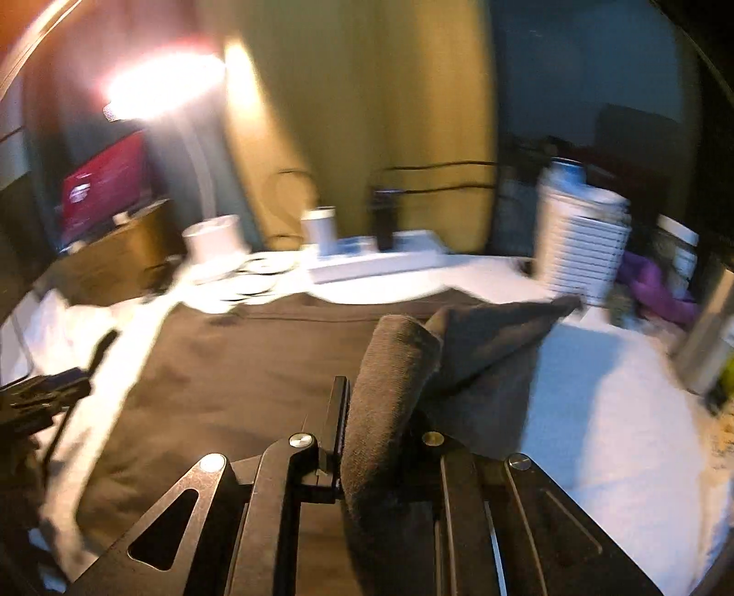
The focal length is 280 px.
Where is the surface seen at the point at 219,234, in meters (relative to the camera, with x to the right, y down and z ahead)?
(-0.234, -0.128, 0.398)

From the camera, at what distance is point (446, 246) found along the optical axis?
39.4cm

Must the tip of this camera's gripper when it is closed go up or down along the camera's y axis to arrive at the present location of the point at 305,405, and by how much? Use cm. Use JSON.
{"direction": "down", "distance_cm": 3.6}

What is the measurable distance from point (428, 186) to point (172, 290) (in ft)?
1.37

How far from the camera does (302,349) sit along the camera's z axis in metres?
0.26

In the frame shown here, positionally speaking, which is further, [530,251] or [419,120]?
[530,251]

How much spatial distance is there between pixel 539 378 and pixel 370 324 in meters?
0.17

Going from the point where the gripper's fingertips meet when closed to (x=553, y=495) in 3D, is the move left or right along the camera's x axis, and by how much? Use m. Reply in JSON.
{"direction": "right", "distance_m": 0.046}

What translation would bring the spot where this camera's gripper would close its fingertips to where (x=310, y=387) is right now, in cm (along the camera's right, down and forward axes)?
(-4.7, 2.4, 9.8)

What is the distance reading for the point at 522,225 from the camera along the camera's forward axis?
0.34 meters

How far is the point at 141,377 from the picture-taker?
0.23 metres

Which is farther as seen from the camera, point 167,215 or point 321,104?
point 167,215

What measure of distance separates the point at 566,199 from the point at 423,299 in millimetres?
200

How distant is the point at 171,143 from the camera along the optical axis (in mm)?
300

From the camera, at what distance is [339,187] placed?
1.162 feet

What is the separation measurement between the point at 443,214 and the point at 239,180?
0.30 meters

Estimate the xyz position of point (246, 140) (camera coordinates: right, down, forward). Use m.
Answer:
(-0.159, -0.230, 0.302)

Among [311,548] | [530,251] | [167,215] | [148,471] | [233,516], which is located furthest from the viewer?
[167,215]

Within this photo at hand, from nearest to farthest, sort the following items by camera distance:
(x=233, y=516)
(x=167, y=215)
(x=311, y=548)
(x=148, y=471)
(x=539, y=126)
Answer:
1. (x=233, y=516)
2. (x=311, y=548)
3. (x=148, y=471)
4. (x=539, y=126)
5. (x=167, y=215)

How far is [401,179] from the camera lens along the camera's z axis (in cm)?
33.5

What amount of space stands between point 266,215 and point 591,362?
476 millimetres

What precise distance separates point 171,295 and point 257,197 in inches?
8.16

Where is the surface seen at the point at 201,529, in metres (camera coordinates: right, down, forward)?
(-0.035, 0.046, 0.040)

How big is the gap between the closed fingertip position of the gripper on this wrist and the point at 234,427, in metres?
0.14

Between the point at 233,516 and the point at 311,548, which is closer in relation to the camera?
the point at 233,516

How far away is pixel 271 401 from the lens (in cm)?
21.5

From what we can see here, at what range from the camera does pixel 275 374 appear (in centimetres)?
23.6
